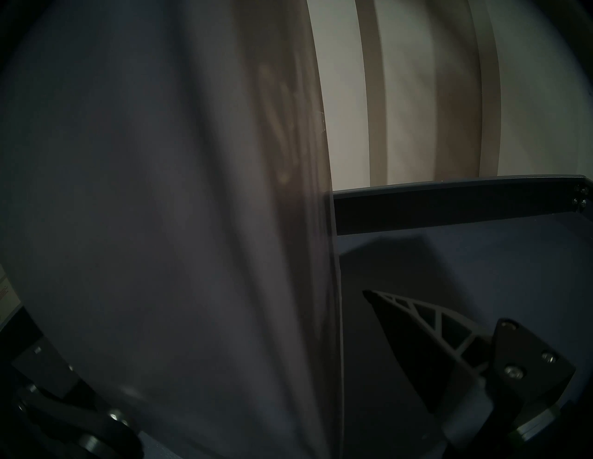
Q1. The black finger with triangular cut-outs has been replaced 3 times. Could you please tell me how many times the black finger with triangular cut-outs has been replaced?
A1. It has been replaced 3 times.

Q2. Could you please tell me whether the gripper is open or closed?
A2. It appears open.

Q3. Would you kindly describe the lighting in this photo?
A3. The photo is dimly lit, with dark corners and a brighter area towards the upper right.

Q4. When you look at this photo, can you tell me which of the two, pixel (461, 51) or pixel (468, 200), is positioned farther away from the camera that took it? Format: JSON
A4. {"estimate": "pixel (461, 51)"}

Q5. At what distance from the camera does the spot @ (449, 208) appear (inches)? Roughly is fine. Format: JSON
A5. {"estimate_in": 10}

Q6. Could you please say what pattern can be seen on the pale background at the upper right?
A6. Upright, brownish stripes or bands.

